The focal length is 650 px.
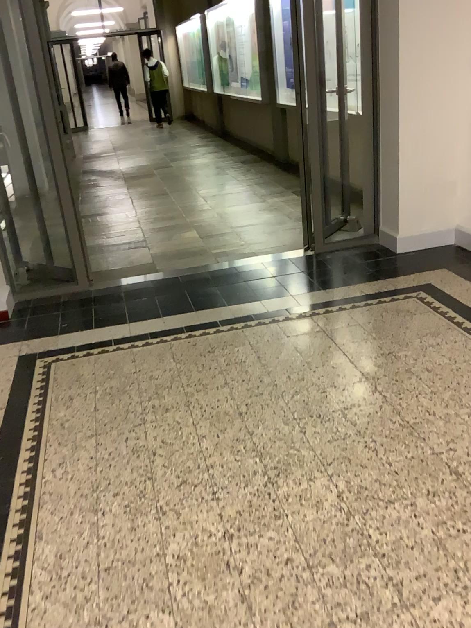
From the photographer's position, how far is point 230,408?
2.80 metres

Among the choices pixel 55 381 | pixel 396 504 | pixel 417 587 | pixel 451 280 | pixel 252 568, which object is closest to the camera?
pixel 417 587

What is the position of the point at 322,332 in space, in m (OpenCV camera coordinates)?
(0.46, 0.10, 3.46)

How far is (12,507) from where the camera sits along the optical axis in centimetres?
229

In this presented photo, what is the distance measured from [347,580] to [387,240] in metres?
3.22

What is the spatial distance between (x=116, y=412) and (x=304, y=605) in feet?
4.55

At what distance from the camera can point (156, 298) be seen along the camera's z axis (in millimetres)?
4223

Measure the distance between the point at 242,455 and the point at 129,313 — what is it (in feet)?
5.95

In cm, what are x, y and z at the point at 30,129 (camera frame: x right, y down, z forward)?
(-131, -118, 417)

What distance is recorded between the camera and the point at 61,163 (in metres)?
4.19

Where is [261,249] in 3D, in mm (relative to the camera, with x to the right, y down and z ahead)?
(195, -494, 4983)

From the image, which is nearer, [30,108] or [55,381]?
[55,381]

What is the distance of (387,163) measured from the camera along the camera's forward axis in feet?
14.6

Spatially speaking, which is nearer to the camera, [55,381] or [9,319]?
[55,381]

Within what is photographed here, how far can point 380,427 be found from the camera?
2.54 metres

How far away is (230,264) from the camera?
15.5ft

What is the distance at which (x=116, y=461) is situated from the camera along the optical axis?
250 cm

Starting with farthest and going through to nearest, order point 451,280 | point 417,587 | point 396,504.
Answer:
point 451,280
point 396,504
point 417,587

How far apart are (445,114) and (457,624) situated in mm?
3484

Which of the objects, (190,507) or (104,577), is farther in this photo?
(190,507)

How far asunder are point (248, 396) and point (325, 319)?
0.90m

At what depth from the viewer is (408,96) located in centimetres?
429

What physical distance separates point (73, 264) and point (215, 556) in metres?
2.97
